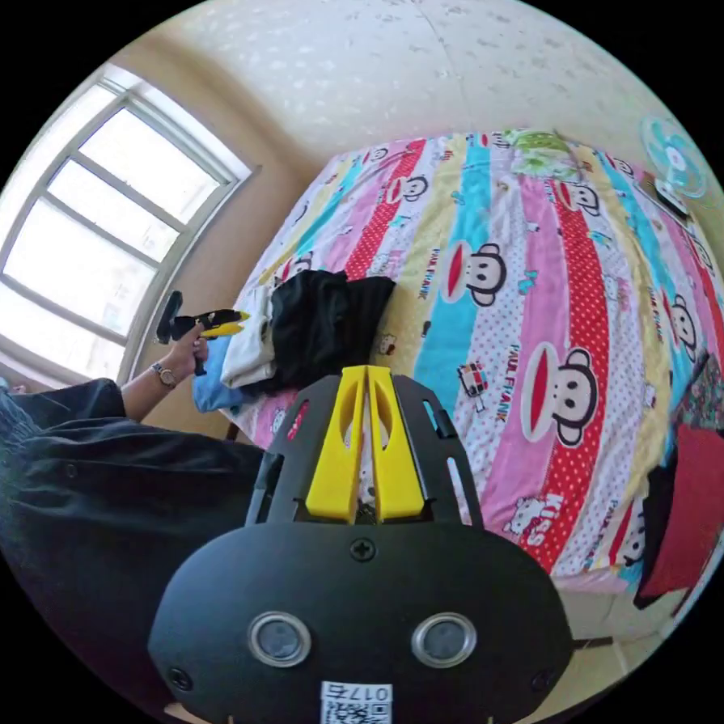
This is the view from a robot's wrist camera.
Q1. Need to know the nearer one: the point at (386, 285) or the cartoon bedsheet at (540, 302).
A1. I'd say the cartoon bedsheet at (540, 302).

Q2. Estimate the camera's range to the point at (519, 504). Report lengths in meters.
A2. About 0.273 m from the camera.

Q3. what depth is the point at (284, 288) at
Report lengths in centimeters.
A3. 57.6 cm from the camera.

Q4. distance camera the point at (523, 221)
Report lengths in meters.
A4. The depth is 0.450 m.

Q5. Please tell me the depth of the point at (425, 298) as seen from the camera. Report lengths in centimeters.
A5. Roughly 50.7 cm from the viewpoint.

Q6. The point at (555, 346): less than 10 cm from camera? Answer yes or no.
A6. no

